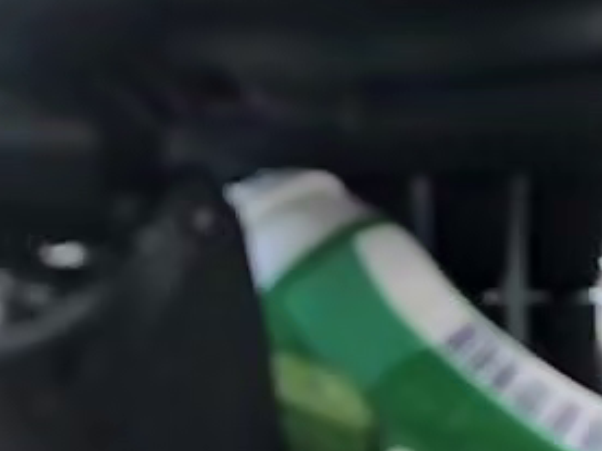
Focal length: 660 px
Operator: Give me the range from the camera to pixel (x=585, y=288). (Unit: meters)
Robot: around 0.114 m
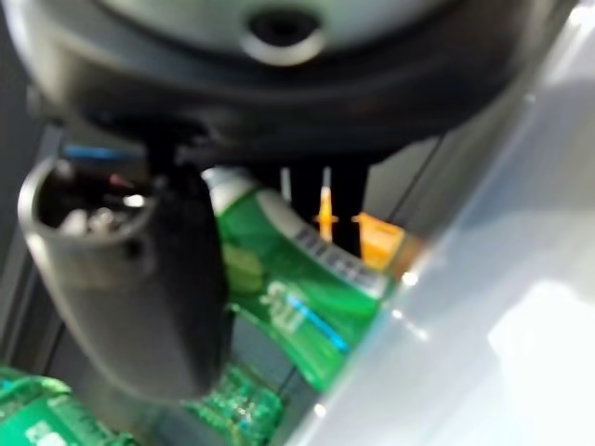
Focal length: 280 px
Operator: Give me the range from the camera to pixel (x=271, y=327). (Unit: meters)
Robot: around 0.088 m
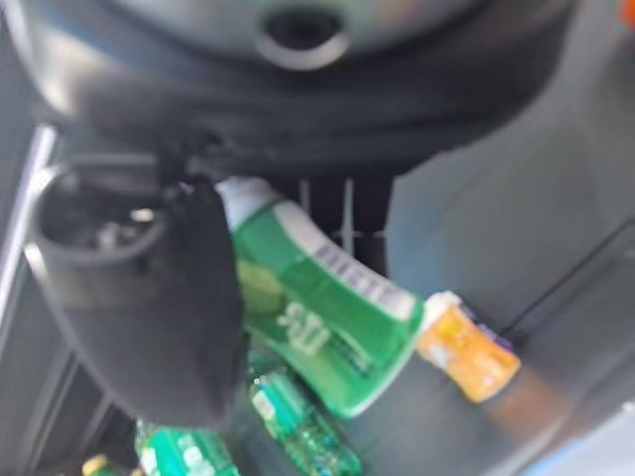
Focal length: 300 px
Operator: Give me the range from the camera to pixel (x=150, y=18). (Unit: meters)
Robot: around 0.039 m
